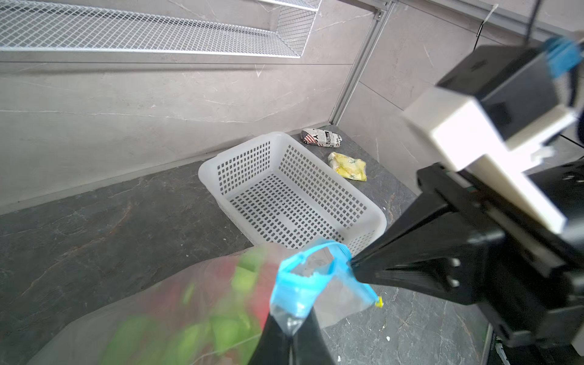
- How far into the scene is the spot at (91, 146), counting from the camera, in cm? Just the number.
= 40.3
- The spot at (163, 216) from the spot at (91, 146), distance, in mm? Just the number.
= 187
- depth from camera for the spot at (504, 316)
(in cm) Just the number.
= 11.8
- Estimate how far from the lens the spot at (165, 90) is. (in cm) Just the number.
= 42.8
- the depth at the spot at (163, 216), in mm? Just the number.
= 425
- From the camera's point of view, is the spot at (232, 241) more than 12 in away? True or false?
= true
